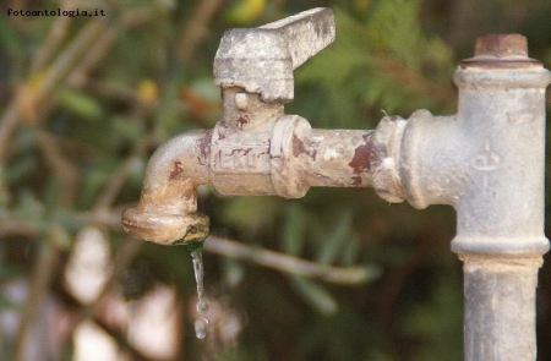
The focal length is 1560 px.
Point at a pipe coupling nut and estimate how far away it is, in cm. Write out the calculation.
Pixel: (387, 158)
Edge pixels: (387, 200), (388, 116)
Span in pixels = sqrt((388 - 387)**2 + (200 - 116)**2) = 84 px
True span ~ 2.9 cm
Distance from the camera = focal length * true span / span in pixels = 1560 * 2.9 / 84 = 53.9 cm
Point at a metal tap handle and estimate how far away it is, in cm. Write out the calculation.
Pixel: (272, 53)
Edge pixels: (216, 82), (333, 22)
Span in pixels = sqrt((333 - 216)**2 + (82 - 22)**2) = 131 px
True span ~ 4.8 cm
Distance from the camera = focal length * true span / span in pixels = 1560 * 4.8 / 131 = 57.2 cm
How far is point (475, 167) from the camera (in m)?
0.547
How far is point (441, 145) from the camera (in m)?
0.549
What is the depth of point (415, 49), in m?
0.844
